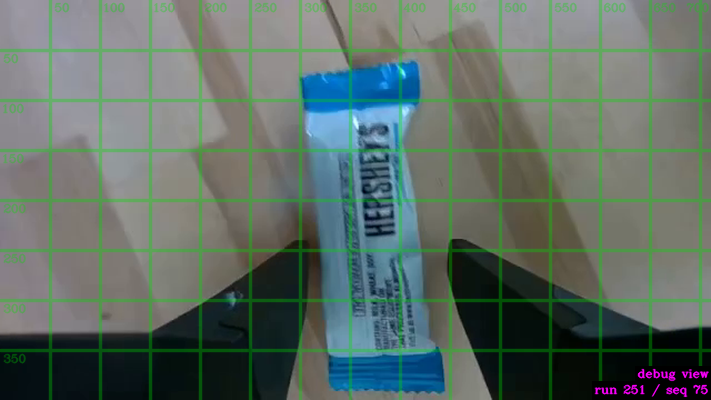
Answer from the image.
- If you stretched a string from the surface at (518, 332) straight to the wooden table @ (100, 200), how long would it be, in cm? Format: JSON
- {"value_cm": 12.7}
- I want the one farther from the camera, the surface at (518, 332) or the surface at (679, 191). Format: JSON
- {"value": "surface at (679, 191)"}
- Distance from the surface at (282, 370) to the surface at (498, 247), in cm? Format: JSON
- {"value_cm": 7.3}
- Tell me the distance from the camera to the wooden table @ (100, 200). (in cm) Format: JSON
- {"value_cm": 11.7}
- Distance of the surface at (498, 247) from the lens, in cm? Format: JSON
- {"value_cm": 11.3}
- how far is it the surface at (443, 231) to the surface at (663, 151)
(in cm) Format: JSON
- {"value_cm": 7.3}
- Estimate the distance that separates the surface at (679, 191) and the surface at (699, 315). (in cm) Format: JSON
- {"value_cm": 3.9}
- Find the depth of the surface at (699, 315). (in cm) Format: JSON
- {"value_cm": 11.0}
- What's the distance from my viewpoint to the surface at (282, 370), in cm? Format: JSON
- {"value_cm": 7.8}
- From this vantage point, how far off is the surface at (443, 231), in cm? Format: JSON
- {"value_cm": 11.3}
